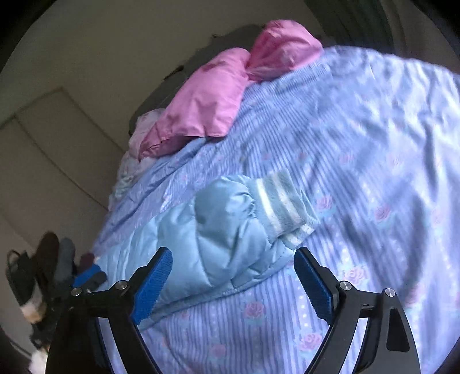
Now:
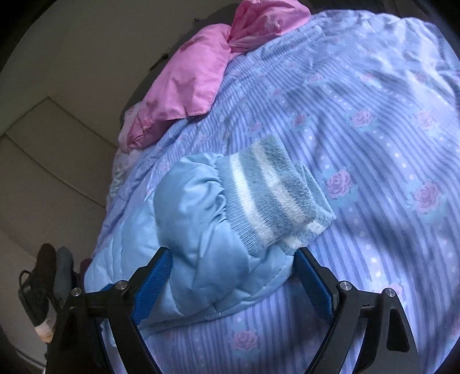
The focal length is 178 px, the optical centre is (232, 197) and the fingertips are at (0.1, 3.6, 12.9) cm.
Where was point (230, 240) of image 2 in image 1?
[258, 229]
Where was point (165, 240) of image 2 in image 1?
[208, 231]
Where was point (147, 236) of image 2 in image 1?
[189, 229]
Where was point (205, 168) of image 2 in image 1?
[241, 186]
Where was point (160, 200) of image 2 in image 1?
[206, 204]
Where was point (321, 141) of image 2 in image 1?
[315, 174]
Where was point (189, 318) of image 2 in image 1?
[209, 294]
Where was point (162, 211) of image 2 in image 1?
[208, 210]
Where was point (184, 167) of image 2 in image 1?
[227, 183]
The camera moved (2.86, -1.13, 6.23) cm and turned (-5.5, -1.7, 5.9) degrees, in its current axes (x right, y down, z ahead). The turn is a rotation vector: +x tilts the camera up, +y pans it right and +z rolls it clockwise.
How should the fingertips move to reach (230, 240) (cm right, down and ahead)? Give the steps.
Same point in image 1: (258, 229)
Lens distortion: small
With the camera's turn undone = (258, 229) rotated by (5.5, 1.7, -5.9) degrees = (265, 209)
Shift in x = 265 - 230 = 35 px
Pixels from centre = 265 - 232 = 33 px
Depth = (focal length · move right - pixels from centre · move ahead) / shift = (178 · 2.86 - 33 · 6.23) / 35 = (509.08 - 205.59) / 35 = 303.49 / 35 = 8.7 cm
Right of the camera = (x - centre x) · depth / focal length = (230 - 232) · 8.7 / 178 = -0.1 cm
Down from the camera = (y - centre y) · depth / focal length = (240 - 197) · 8.7 / 178 = 2.1 cm
Offset = (right, down, depth) - fingertips = (-0.1, 2.1, 8.7) - (0.1, 3.6, 12.9) = (-0.2, -1.5, -4.2) cm
Between the fingers? no
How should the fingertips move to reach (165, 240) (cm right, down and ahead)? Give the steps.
Same point in image 1: (208, 231)
Lens distortion: too large to triangulate
Estimated depth ≈ 11.5 cm
Right of the camera ≈ -4.7 cm
Down from the camera ≈ 3.0 cm
Offset = (right, down, depth) - fingertips = (-4.7, 3.0, 11.5) - (0.1, 3.6, 12.9) = (-4.8, -0.6, -1.4) cm
Between the fingers? maybe
